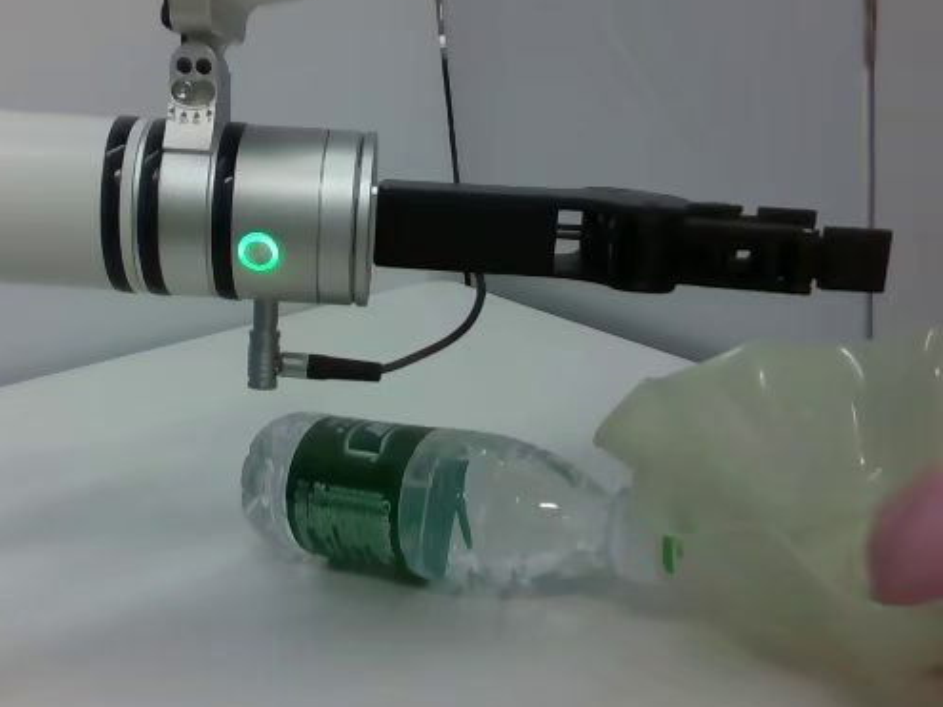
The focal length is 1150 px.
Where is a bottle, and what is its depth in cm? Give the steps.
Pixel: (416, 504)
Edge pixels: (444, 581), (461, 432)
Size in pixels = √((461 − 444)² + (581 − 432)²) = 150 px
True size ≈ 5.8 cm
Distance = focal length × true size ÷ size in pixels = 1150 × 5.8 ÷ 150 = 44.5 cm
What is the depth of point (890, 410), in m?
0.487
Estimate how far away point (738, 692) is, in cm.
37.5
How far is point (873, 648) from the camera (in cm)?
34.8
